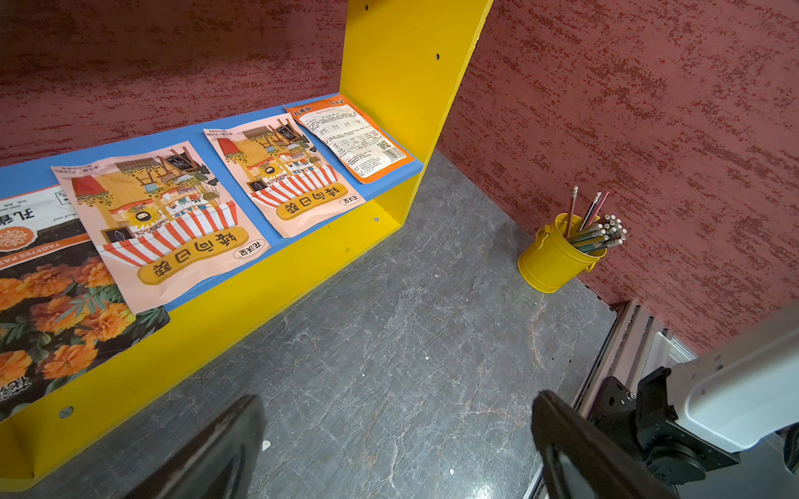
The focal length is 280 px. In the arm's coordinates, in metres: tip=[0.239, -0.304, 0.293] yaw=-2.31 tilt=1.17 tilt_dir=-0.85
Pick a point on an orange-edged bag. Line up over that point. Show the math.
Orange-edged bag: at (370, 154)
Spot straight below the gripper: (329, 467)
Offset right in the picture ≈ -0.003 m
Offset up in the picture ≈ 0.326 m
Picture right, in the arm's axes = (cos(yaw), sin(yaw)) = (cos(-2.31), sin(-2.31)) = (-0.674, -0.739)
Picture up, in the arm's axes = (-sin(yaw), cos(yaw)) = (0.739, -0.674)
Move = offset right · picture right + offset up · picture up = -0.003 · (-0.674, -0.739) + 0.326 · (0.739, -0.674) = (0.243, -0.218) m
Target = tip + move = (0.239, -0.304) + (0.243, -0.218) = (0.482, -0.522) m
Length of the move = √(0.243² + (-0.218)²) = 0.326 m
Lined up before moving (within 0.02 m)? 0.326 ≥ 0.02, so no
